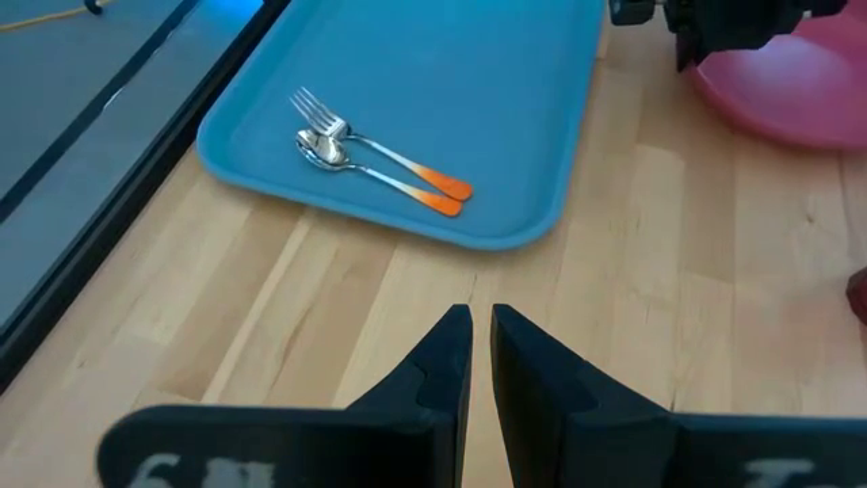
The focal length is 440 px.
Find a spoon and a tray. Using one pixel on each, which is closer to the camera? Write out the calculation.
Spoon: at (320, 148), depth ~ 41.3 cm
Tray: at (453, 76), depth ~ 48.2 cm
Comparison: 41.3 < 48.2
Answer: spoon
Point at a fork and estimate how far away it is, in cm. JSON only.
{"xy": [327, 122], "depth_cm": 44.7}
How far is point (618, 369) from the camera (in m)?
0.34
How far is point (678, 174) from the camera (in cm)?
42.2
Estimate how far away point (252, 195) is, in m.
0.41
